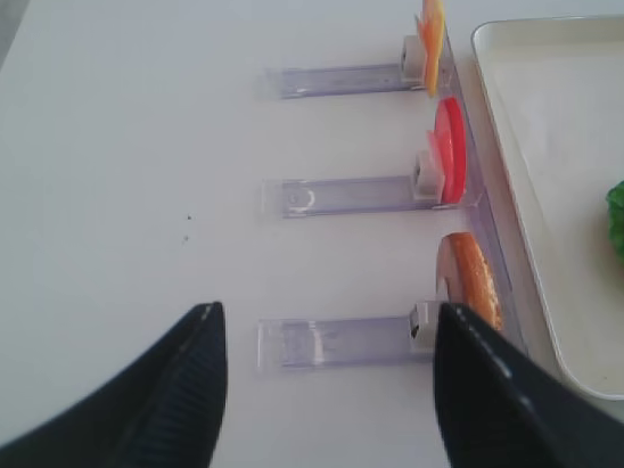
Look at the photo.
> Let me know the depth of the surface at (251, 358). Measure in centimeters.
39.9 cm.
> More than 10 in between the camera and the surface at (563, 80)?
Yep.
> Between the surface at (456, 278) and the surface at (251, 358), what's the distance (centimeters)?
15.7 cm.
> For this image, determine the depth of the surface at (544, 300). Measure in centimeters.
38.9 cm.
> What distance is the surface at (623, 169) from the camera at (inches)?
18.2 in.
